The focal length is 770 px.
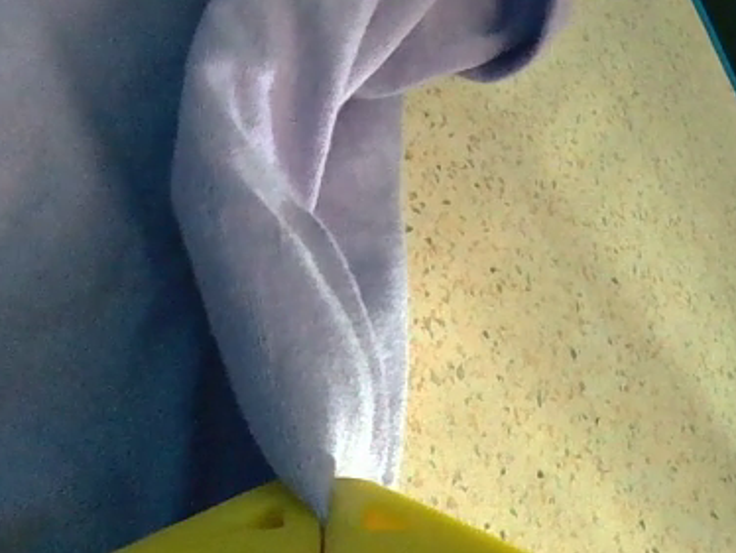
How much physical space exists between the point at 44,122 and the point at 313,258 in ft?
0.180

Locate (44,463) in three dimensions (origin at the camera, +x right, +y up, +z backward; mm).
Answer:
(-46, -27, -107)

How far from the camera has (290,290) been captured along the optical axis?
9.9 centimetres

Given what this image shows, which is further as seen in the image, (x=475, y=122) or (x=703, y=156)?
(x=703, y=156)

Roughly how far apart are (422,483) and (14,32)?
0.402 feet

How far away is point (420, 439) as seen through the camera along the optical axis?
17.6cm

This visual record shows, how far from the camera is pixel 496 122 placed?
0.801 feet

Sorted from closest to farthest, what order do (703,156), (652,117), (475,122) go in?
(475,122), (652,117), (703,156)

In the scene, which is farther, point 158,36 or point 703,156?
point 703,156

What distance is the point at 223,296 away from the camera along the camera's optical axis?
10.0 cm

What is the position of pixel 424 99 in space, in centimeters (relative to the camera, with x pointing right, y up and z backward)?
(1.6, 5.0, -21.5)

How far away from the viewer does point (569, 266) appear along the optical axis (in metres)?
0.255

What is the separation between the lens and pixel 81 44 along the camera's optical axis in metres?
0.132

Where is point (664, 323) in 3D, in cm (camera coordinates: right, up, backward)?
(11.3, -1.8, -30.3)

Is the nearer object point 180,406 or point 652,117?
point 180,406

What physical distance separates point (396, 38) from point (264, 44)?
0.033 metres

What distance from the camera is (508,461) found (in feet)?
0.655

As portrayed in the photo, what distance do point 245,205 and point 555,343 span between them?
0.153 m

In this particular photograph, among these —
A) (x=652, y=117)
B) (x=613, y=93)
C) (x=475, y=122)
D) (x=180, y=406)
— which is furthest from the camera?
(x=652, y=117)

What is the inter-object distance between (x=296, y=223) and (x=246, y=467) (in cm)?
4.8

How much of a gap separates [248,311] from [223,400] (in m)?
0.039

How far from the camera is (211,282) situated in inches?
4.03

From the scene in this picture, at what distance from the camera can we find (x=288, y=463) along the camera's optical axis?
0.089 metres
